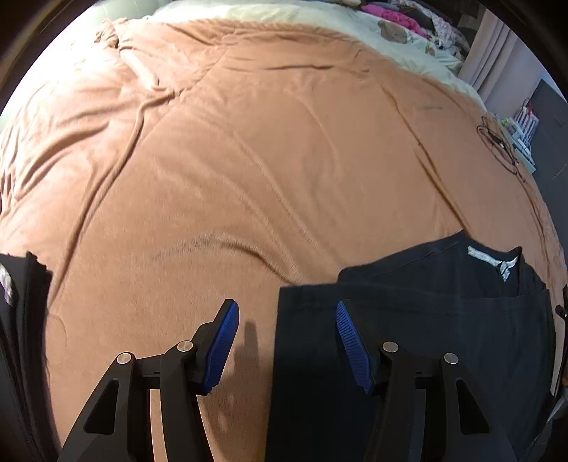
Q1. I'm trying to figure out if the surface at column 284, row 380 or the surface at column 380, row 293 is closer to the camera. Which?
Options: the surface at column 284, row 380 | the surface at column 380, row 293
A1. the surface at column 284, row 380

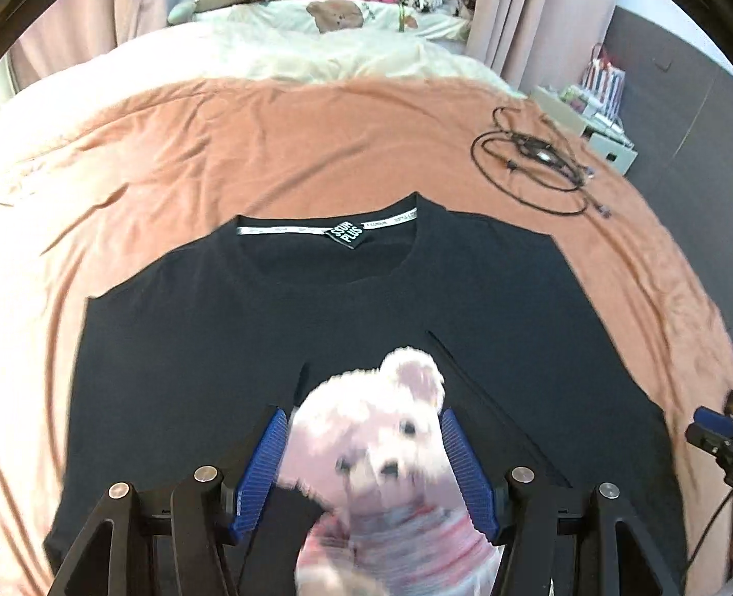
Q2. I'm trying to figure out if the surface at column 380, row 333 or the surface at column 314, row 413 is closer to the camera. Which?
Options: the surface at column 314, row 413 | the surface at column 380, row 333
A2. the surface at column 314, row 413

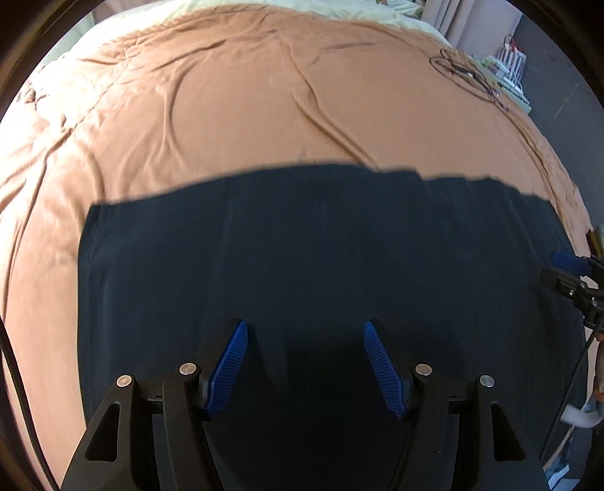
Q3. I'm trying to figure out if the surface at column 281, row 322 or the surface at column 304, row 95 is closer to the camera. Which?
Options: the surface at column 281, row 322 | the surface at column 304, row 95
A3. the surface at column 281, row 322

